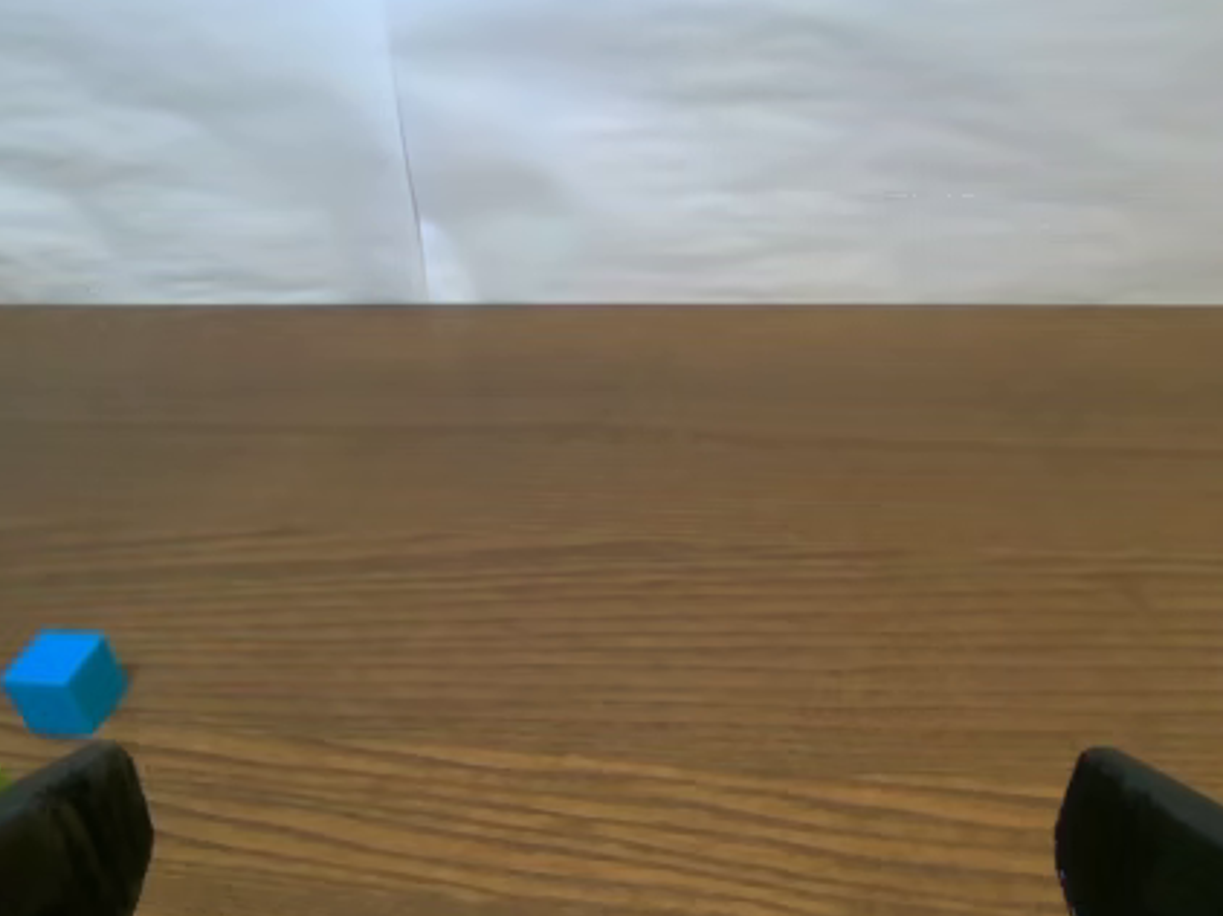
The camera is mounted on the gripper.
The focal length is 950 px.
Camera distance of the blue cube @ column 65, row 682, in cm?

About 33.1 centimeters.

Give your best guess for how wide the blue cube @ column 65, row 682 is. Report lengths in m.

Around 0.039 meters across.

